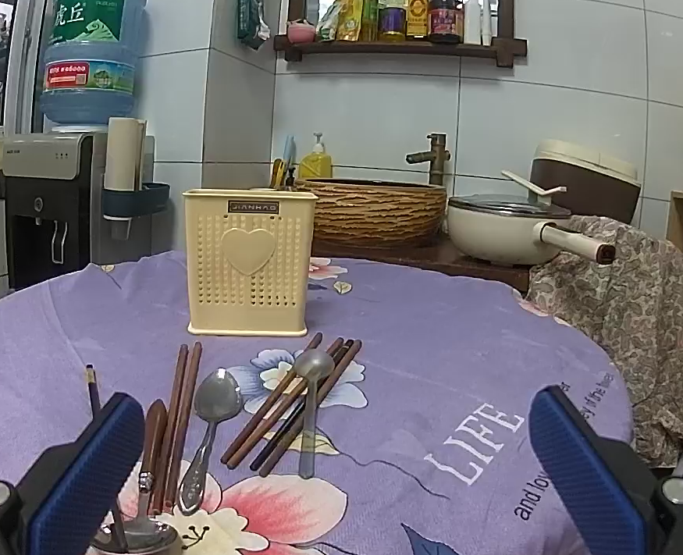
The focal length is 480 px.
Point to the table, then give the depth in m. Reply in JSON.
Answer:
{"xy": [418, 510], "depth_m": 0.246}

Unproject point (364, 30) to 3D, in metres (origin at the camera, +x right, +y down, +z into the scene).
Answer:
(0.069, -0.718, 1.264)

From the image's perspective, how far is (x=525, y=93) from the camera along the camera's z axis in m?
1.25

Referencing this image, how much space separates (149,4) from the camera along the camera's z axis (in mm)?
1092

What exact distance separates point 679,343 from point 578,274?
0.30 m

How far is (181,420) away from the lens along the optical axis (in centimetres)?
32.9

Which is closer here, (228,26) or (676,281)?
(676,281)

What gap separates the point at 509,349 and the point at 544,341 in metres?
0.06

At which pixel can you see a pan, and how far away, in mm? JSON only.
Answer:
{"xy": [504, 225], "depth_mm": 904}

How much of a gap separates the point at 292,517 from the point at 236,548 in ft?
0.13

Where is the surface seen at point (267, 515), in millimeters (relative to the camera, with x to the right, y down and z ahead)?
(-40, 132, 239)

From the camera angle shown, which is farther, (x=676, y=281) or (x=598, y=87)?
(x=598, y=87)

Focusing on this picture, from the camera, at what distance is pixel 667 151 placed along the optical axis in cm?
115.9

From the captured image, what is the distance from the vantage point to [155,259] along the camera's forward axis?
790 millimetres

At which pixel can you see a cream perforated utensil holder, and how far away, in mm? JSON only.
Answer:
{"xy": [250, 261], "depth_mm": 495}

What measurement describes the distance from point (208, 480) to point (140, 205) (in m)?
0.89

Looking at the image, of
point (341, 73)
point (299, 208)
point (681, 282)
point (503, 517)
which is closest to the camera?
point (503, 517)

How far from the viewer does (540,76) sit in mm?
1228

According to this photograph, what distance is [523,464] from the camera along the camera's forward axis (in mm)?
287

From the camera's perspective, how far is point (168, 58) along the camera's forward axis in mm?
1108
